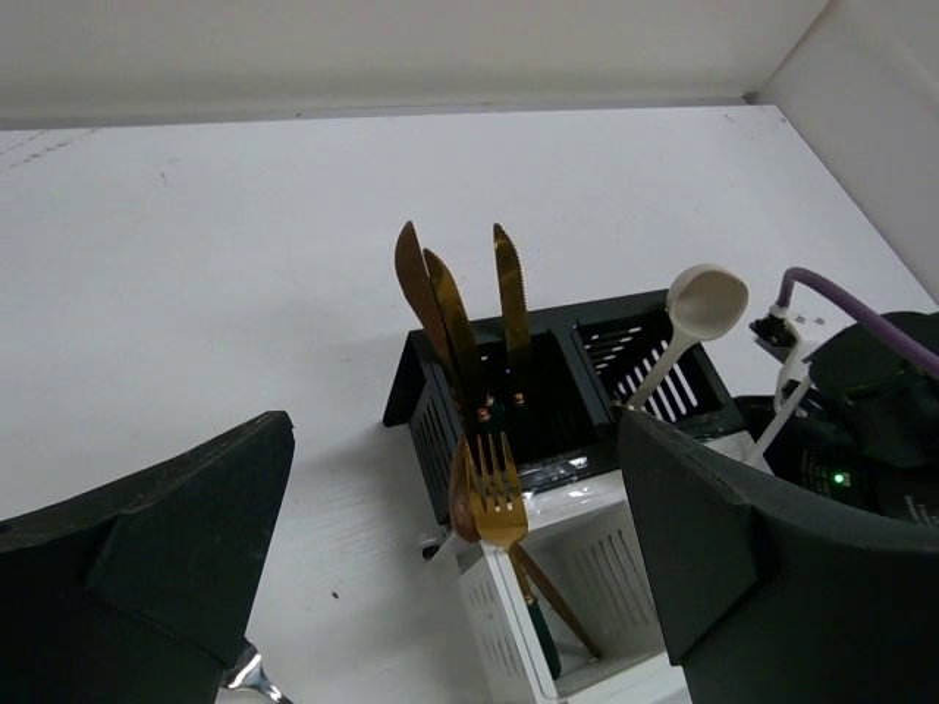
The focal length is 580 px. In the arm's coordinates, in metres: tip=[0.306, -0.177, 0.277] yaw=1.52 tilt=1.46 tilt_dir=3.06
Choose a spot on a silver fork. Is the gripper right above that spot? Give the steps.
Silver fork: at (245, 675)
Where the gripper would land: (362, 602)
Offset right in the picture ~ -0.063 m
Offset up in the picture ~ -0.043 m
Picture right, in the arm's axes = (cos(yaw), sin(yaw)) = (cos(1.52), sin(1.52)) = (0.051, 0.999)
Picture up, in the arm's axes = (-sin(yaw), cos(yaw)) = (-0.999, 0.051)
Move = offset right * picture right + offset up * picture up = -0.063 * (0.051, 0.999) + (-0.043) * (-0.999, 0.051) = (0.040, -0.065) m
New position = tip + move = (0.306, -0.177) + (0.040, -0.065) = (0.346, -0.242) m
Length of the move = sqrt(0.040**2 + (-0.065)**2) = 0.076 m
Lined up (within 0.02 m)? 0.076 >= 0.02, so no
